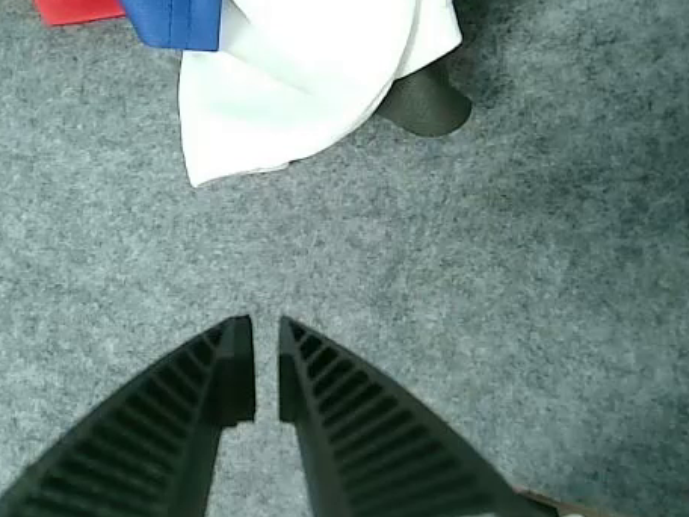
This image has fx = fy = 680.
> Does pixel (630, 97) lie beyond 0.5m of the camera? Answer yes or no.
no
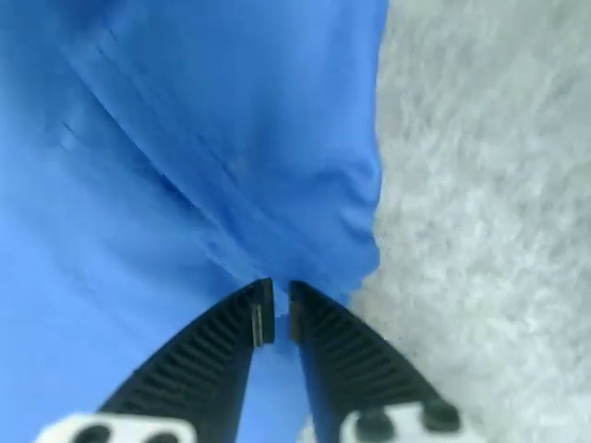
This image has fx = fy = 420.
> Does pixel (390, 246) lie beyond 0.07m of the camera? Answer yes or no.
yes
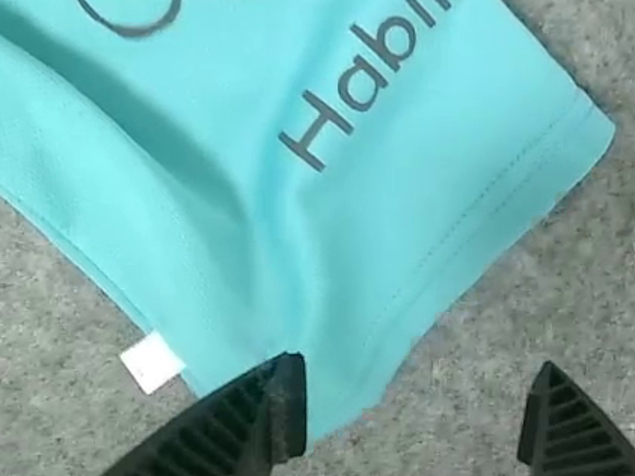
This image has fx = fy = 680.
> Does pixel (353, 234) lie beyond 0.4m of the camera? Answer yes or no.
no
